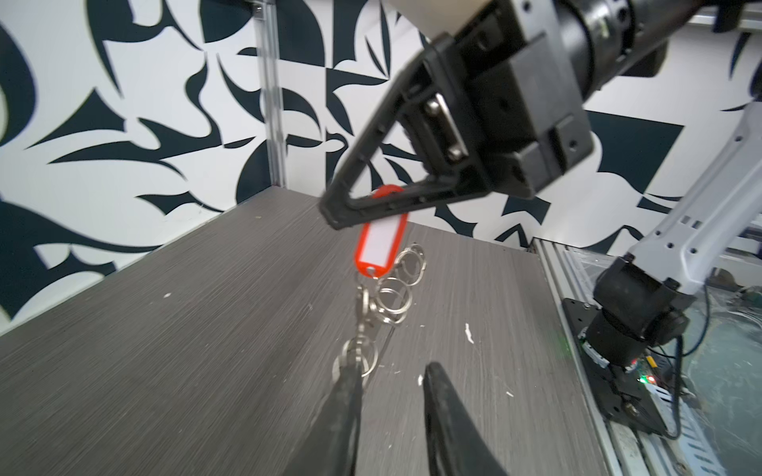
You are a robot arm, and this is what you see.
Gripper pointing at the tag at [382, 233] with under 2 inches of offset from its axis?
Yes.
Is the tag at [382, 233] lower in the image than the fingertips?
No.
